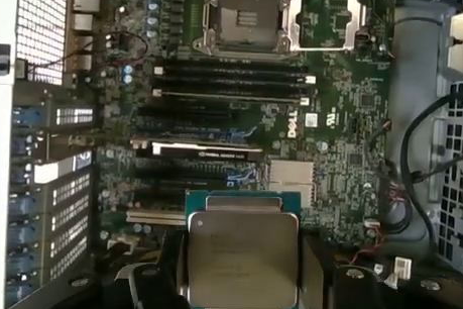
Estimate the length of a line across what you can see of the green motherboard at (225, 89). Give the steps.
True size ≈ 28.3 cm
Opposite edges: (99, 91), (387, 88)
Size in pixels = √((387 - 99)² + (91 - 88)²) = 288 px
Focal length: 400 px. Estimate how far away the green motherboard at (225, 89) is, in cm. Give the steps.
Depth = focal length × true size / size in pixels = 400 × 28.3 / 288 = 39.3 cm
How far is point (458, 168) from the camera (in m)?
0.373
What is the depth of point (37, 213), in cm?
28.2
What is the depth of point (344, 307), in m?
0.093
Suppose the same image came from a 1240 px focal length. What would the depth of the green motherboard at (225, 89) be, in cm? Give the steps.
Depth = focal length × true size / size in pixels = 1240 × 28.3 / 288 = 121.8 cm
